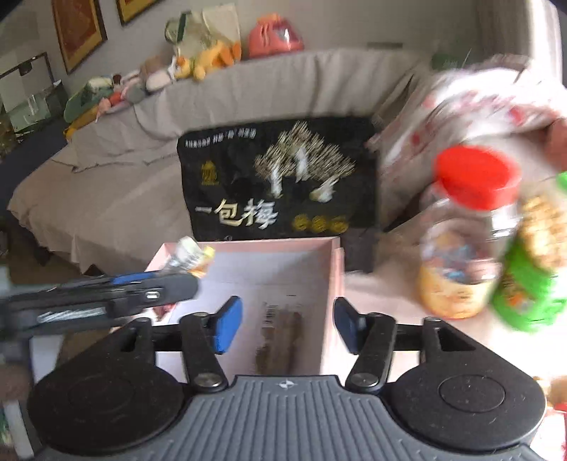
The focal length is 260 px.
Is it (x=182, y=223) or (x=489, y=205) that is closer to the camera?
(x=489, y=205)

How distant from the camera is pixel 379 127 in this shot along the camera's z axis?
211 mm

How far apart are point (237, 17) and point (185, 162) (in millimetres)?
966

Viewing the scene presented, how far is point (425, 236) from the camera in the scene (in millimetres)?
218

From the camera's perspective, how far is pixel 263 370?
0.697ft

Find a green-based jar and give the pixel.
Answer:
(532,280)

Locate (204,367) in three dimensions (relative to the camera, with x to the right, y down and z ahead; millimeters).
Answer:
(-22, 33, 62)

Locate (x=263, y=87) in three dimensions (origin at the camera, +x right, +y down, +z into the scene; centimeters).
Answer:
(-8.0, -51.9, 79.1)

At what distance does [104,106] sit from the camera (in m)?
1.095

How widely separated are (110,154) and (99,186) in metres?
0.475

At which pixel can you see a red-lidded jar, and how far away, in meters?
[464, 241], 0.179 meters

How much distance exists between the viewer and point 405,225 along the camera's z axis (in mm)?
285

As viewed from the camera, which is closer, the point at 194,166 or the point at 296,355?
the point at 296,355

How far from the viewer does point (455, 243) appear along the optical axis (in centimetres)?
18.6

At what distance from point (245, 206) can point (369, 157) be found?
14.3 centimetres

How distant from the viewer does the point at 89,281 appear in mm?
121

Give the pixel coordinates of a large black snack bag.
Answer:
(280,184)

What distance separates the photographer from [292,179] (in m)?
0.260

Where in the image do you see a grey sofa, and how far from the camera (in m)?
(117, 177), 0.944 m

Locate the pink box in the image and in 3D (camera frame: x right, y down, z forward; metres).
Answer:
(331, 284), at (0.034, 0.034, 0.198)

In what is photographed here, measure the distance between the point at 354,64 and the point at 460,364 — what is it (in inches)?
32.44

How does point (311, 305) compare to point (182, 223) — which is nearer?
point (311, 305)
